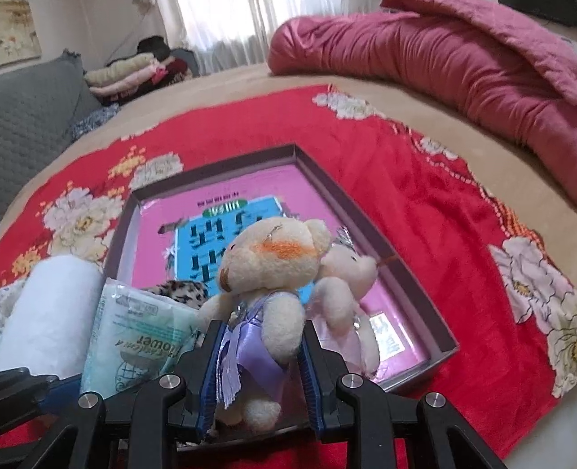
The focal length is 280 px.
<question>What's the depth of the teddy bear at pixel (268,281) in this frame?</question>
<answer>Roughly 11.5 cm.</answer>
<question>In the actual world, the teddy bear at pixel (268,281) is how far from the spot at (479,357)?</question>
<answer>~15.3 cm</answer>
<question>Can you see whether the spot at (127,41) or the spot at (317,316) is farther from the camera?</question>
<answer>The spot at (127,41), it's more distant.</answer>
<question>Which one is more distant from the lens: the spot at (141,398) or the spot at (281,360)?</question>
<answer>The spot at (281,360) is more distant.</answer>
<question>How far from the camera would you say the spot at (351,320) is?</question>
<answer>13.3 cm from the camera.</answer>
